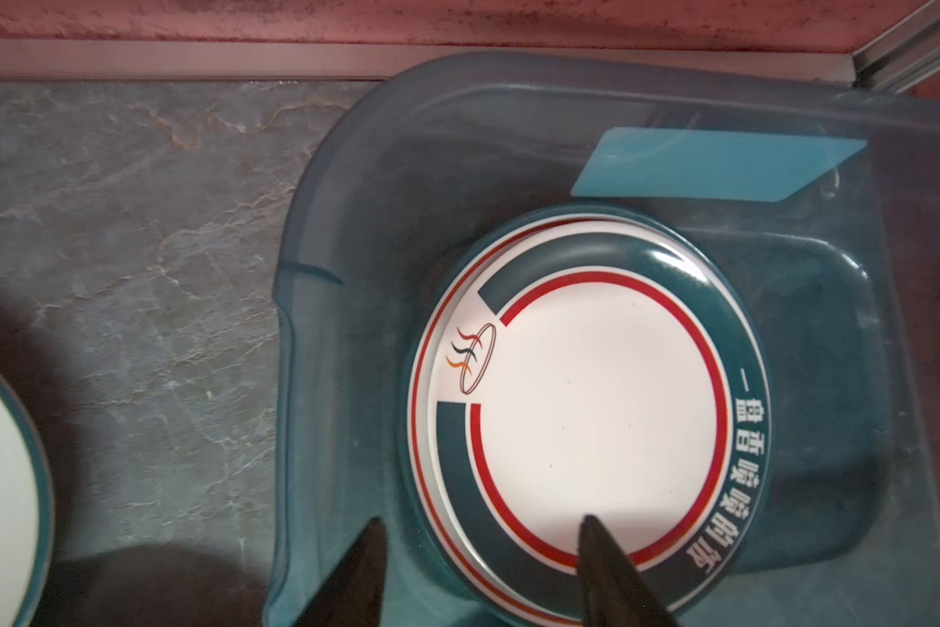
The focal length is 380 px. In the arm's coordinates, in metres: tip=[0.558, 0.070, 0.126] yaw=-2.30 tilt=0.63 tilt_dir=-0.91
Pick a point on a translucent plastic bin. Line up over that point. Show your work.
Translucent plastic bin: pixel (341, 174)
Going straight down, the gripper lands at: (448, 472)
Gap right in the image ≈ -0.040 m
Gap up in the image ≈ 0.099 m
Image right, in the arm's axes = (cos(yaw), sin(yaw)) = (cos(-2.30), sin(-2.30)) = (-0.666, -0.746)
Image up, in the arm's axes = (-sin(yaw), cos(yaw)) = (0.746, -0.666)
Move = gap right × image right + gap up × image up = -0.040 × (-0.666, -0.746) + 0.099 × (0.746, -0.666) = (0.100, -0.036) m
Goal = tip + move = (0.558, 0.070) + (0.100, -0.036) = (0.658, 0.034) m
Length of the move = √(0.100² + (-0.036)²) = 0.106 m
Already lined up (within 0.02 m)? 0.106 ≥ 0.02, so no
